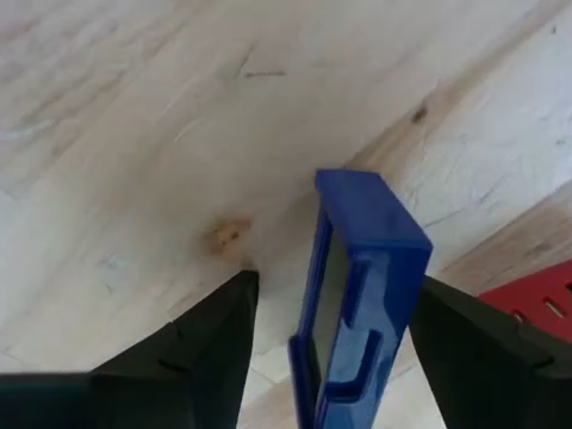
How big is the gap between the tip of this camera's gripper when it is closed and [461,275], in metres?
0.040

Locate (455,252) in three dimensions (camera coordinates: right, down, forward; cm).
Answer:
(4.7, 1.0, 10.6)

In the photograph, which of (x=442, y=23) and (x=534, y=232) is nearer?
(x=442, y=23)

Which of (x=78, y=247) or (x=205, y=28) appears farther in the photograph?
(x=78, y=247)

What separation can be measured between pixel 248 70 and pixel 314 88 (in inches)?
0.54

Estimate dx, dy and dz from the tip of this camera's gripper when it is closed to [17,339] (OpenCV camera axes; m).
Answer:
(-0.089, 0.016, 0.001)

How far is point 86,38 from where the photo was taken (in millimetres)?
72

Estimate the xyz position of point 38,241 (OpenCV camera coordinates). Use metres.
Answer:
(-0.060, 0.007, 0.094)

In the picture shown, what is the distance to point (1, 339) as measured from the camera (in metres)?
0.110

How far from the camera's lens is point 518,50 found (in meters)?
0.079

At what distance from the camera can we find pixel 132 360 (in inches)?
2.38

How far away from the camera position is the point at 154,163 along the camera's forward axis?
8.6cm

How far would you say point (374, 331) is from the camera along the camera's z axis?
76 millimetres

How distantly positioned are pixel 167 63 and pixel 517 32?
70mm

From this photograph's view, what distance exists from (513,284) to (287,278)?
6.6 cm

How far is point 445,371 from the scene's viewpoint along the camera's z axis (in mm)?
82

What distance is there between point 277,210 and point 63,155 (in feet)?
0.159

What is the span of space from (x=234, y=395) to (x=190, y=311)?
0.021 metres

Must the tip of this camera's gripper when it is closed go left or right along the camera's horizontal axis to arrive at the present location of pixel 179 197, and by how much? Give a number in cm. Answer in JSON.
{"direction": "left", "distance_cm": 3.7}

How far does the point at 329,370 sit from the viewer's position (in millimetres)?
81

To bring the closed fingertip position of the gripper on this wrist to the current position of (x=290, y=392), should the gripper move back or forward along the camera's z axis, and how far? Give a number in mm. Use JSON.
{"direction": "forward", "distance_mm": 26}

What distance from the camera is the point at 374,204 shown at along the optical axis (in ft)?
0.258

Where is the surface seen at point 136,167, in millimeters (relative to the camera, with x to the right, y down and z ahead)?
(-33, -10, 86)

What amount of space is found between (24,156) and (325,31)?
0.223 ft

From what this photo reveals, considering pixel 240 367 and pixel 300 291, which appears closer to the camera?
pixel 240 367
